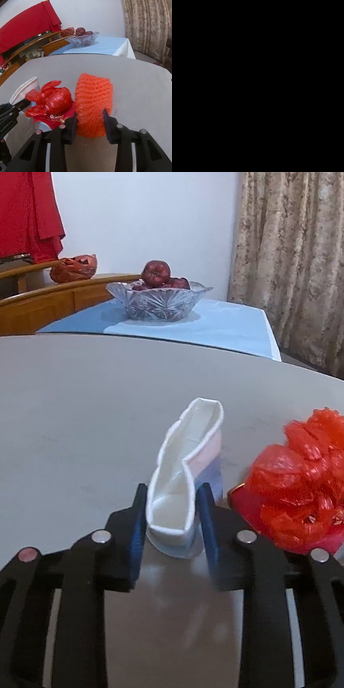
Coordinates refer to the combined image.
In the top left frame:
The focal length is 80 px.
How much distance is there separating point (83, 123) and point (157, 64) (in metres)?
1.823

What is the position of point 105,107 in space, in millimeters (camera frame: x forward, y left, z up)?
(120, -30, -32)

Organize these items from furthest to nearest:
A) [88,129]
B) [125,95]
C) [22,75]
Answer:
1. [22,75]
2. [125,95]
3. [88,129]

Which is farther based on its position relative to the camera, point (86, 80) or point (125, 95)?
point (125, 95)

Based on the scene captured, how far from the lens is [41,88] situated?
12.8 centimetres

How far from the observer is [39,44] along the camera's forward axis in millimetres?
1224

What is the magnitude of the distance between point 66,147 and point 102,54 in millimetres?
369

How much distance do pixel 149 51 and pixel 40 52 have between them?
2373 millimetres

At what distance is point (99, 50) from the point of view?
423 mm

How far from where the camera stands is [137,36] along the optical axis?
146.6cm

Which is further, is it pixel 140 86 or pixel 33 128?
pixel 140 86

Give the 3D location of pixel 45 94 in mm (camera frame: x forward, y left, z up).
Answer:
(119, 65, -13)

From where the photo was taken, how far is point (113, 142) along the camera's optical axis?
0.061 meters

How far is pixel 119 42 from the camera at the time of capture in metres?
0.521

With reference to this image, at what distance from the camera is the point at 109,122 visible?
3.29 inches

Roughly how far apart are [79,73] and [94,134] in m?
0.202

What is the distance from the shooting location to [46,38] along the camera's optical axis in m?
1.078
